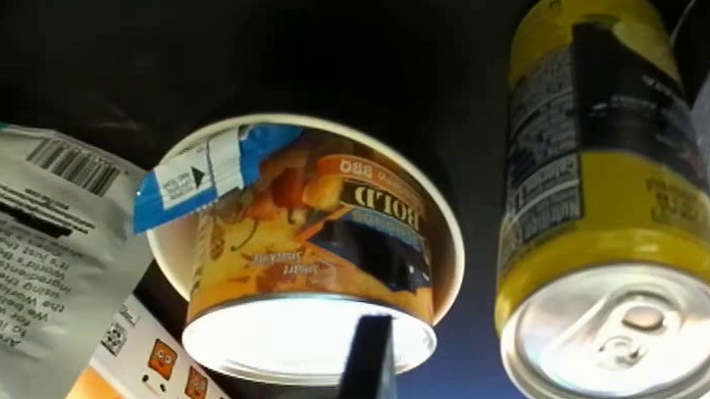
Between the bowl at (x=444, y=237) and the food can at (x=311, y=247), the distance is 5.7 centimeters.
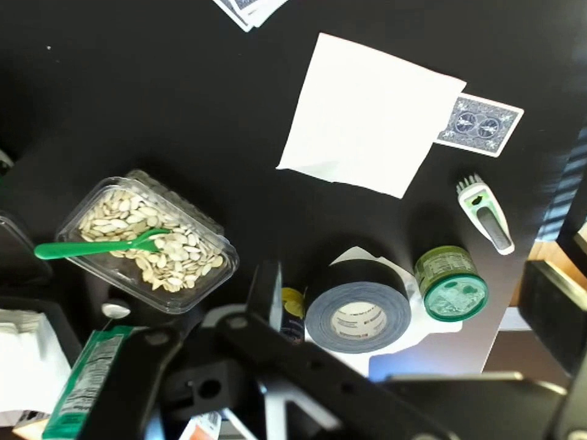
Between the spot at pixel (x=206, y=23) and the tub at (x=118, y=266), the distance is 30.6 centimeters.
